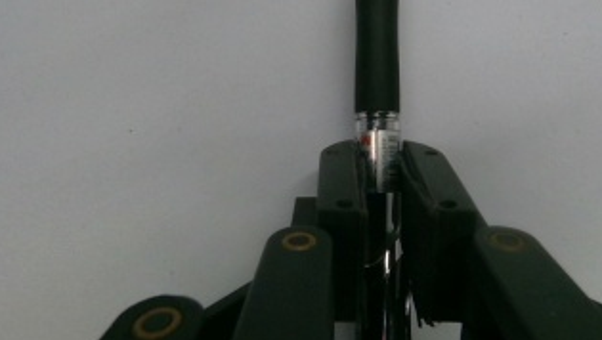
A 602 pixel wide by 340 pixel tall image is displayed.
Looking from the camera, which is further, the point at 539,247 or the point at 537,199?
the point at 537,199

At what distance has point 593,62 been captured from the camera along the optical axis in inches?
4.57

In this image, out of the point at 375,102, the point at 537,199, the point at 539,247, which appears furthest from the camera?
the point at 537,199

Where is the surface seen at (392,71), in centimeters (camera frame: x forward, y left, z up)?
(8.9, -2.0, 2.2)

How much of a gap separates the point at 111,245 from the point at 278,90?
0.063 m

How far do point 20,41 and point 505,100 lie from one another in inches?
5.59

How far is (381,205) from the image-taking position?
3.44 inches

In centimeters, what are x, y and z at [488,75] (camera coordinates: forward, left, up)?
(11.7, -5.6, 2.8)

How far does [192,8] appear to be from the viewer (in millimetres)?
122

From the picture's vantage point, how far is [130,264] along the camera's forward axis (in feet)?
0.394

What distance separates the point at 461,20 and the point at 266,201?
3.10 inches

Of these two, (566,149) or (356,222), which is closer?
(356,222)

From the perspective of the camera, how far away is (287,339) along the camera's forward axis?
0.167 feet

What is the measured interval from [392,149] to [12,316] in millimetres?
112

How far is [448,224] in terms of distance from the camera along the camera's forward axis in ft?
0.230

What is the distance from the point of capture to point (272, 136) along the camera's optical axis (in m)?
0.119

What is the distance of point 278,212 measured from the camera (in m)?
0.118

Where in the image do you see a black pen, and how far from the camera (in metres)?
(377,46), 0.088 metres
